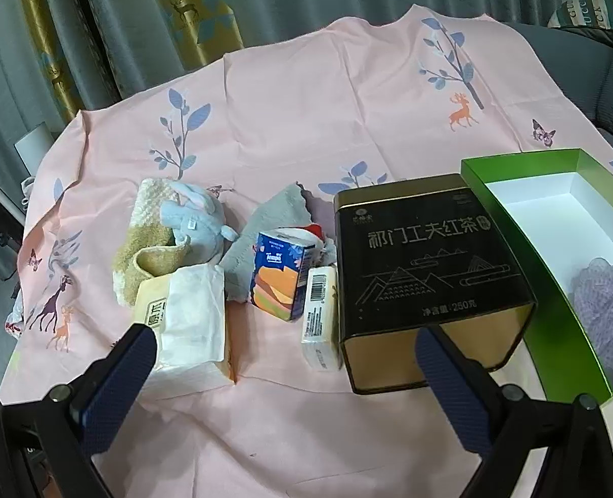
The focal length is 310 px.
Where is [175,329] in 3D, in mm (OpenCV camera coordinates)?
(-111, 70, 243)

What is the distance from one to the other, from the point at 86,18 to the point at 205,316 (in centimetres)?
125.4

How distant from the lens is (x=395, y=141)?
1.611 feet

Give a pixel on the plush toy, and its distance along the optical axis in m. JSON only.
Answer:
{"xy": [197, 221], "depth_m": 0.337}

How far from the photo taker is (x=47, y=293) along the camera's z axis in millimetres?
395

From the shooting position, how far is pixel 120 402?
7.4cm

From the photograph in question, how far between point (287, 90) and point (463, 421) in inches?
23.53

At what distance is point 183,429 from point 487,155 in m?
0.54

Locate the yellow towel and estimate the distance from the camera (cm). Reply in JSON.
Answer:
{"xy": [146, 252], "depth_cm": 29.8}

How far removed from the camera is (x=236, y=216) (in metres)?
0.42

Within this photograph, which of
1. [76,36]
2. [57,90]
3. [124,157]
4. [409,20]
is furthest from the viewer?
[57,90]

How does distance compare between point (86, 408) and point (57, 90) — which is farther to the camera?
point (57, 90)

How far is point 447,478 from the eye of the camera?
0.15 m

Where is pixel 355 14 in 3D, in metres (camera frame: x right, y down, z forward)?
(0.171, -0.749, 0.783)

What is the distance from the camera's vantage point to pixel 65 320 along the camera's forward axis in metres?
0.33

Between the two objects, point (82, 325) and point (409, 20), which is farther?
point (409, 20)

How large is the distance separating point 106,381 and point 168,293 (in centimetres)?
22.3

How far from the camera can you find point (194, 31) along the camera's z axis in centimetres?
76.2

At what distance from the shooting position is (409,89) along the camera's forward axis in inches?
20.06
